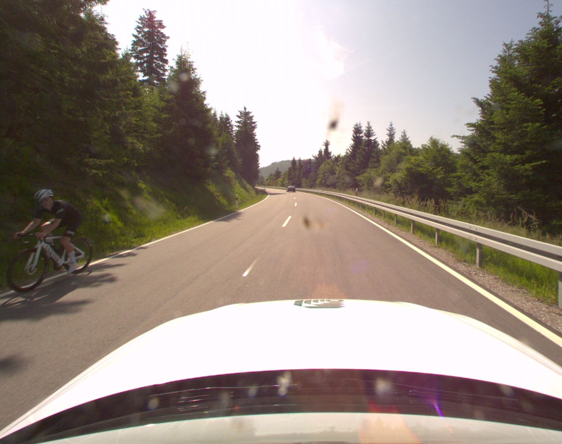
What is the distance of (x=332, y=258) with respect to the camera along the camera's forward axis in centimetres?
646

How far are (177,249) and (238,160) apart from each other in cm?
4353

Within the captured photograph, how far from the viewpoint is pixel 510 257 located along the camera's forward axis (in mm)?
4828

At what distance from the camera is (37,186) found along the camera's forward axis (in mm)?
10694

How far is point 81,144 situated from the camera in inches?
518

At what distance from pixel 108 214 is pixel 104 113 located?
4.60 metres

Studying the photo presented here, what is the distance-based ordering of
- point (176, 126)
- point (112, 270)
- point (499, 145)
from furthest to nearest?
point (176, 126) → point (499, 145) → point (112, 270)

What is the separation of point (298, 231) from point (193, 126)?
15.3 meters

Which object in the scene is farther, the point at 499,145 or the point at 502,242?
the point at 499,145

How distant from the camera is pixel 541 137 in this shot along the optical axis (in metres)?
9.26

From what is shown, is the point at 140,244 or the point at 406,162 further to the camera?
the point at 406,162

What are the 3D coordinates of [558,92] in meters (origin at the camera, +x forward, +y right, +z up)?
(9.67, 10.18, 4.63)

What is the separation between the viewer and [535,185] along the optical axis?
10.5 meters

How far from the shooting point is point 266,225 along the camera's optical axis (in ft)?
40.5

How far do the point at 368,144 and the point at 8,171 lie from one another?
149 feet

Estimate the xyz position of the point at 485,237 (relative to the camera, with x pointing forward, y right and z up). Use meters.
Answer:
(5.22, 3.70, -0.29)

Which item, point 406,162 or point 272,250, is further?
point 406,162

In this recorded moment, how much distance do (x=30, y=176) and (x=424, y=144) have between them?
28.7 meters

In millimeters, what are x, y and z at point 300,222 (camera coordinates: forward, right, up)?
(12781, 881, -2)

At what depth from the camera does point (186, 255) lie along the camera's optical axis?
747 cm

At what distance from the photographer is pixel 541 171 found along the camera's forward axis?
404 inches

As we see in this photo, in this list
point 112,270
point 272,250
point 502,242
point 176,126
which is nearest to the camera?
point 502,242

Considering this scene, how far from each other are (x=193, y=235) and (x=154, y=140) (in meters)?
12.2
